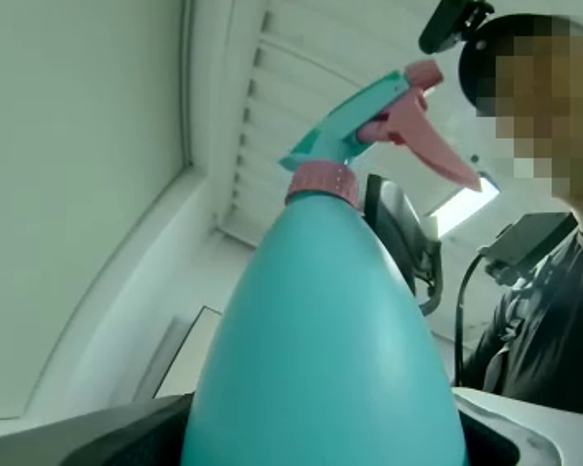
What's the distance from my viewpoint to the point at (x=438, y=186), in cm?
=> Approximately 176.1 cm
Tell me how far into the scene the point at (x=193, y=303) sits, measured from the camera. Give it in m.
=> Approximately 2.469 m
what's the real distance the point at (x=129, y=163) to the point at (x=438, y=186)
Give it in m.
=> Approximately 2.169 m
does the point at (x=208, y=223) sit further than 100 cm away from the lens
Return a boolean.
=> True
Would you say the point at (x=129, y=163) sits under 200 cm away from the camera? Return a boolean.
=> True
